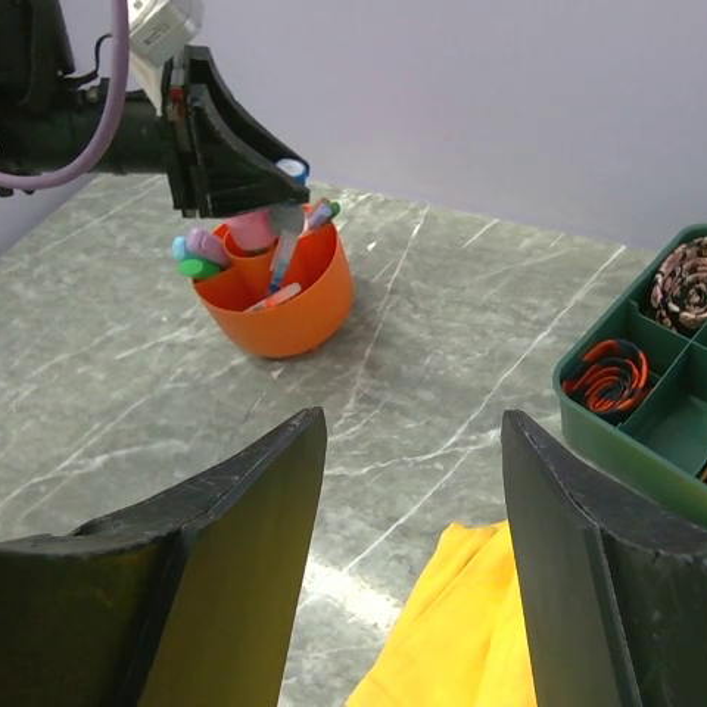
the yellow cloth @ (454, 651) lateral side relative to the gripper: right
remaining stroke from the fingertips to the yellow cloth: 0.014 m
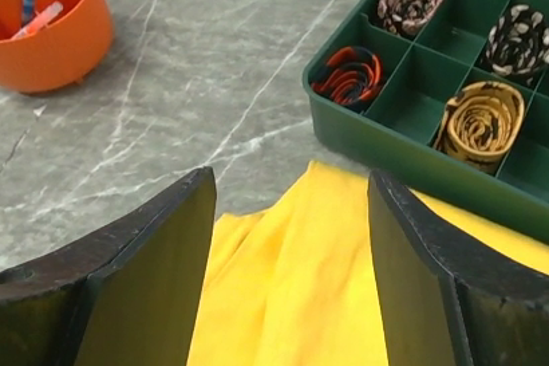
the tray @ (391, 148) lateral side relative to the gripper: right
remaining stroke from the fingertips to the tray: 0.180 m
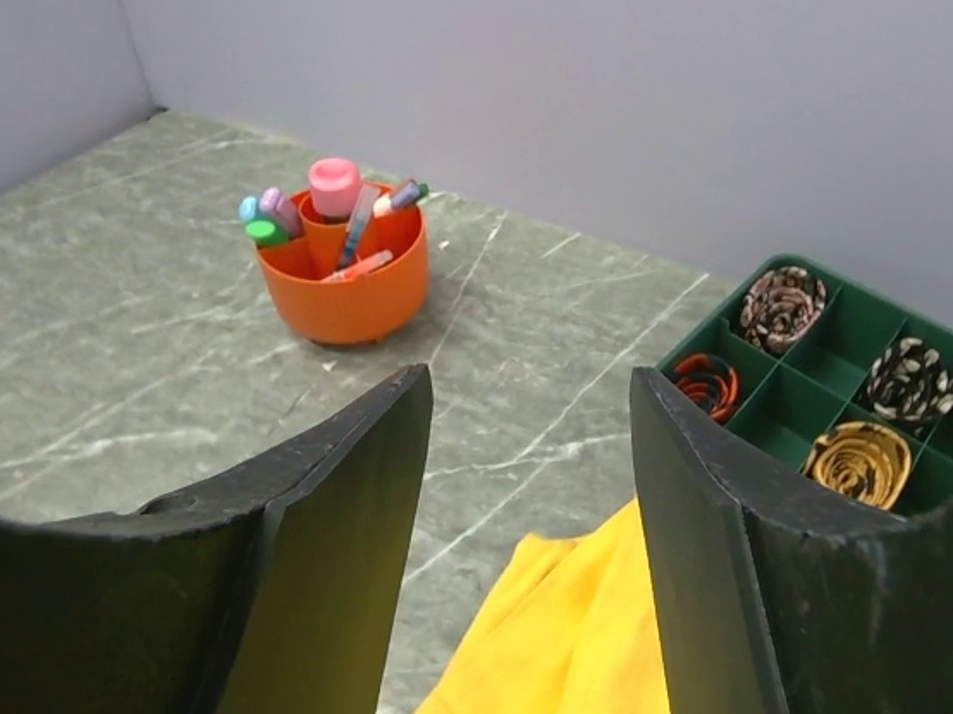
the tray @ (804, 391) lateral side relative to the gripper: right
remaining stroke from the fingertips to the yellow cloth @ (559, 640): 0.025 m
